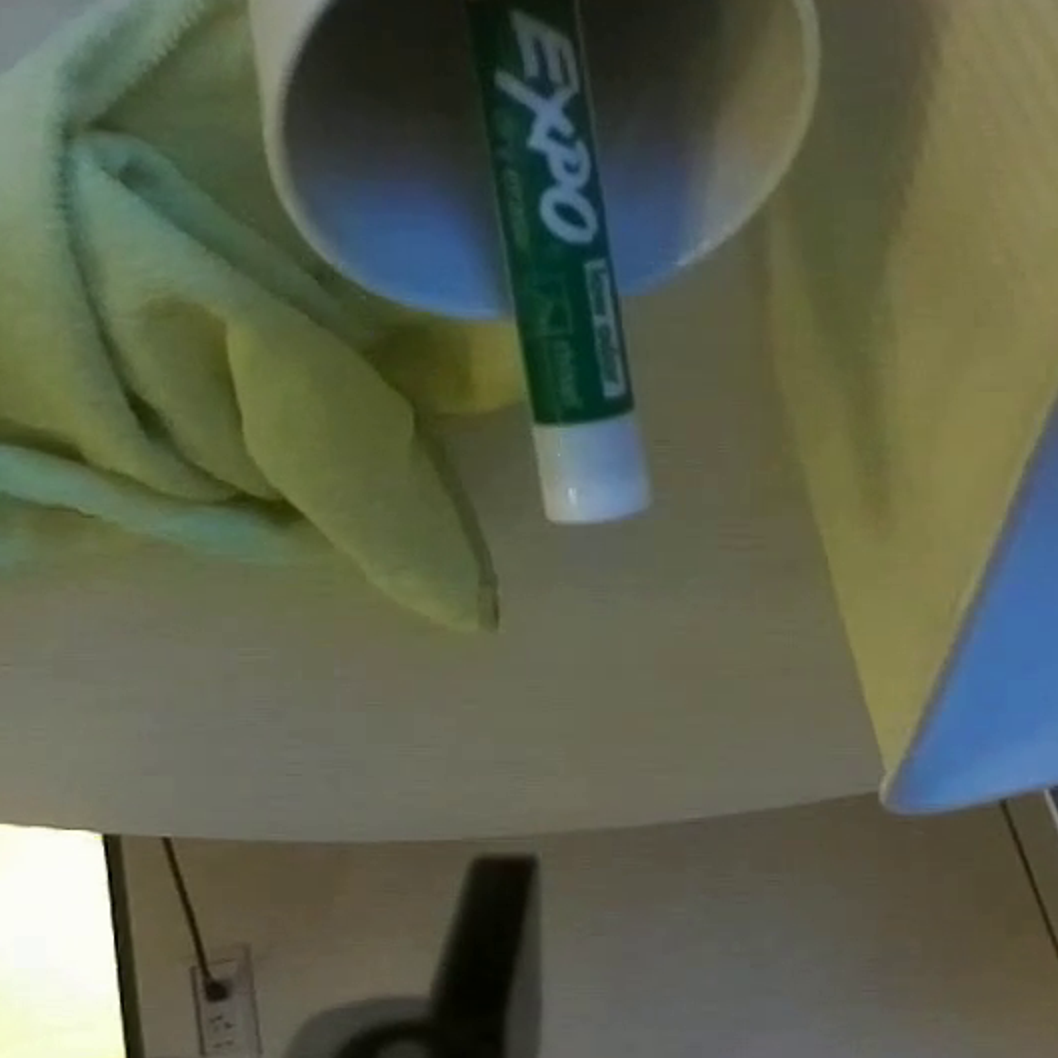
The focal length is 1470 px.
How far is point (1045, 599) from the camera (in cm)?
39.7
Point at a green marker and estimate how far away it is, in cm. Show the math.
Position in the image: (569, 259)
Edges: (506, 262), (609, 247)
Span in the image = √((609 − 506)² + (262 − 247)²) = 104 px
Physical span ≈ 1.6 cm
Depth = focal length × physical span / span in the image = 1470 × 1.6 / 104 = 22.6 cm
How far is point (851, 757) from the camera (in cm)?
84.3
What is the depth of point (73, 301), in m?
0.310
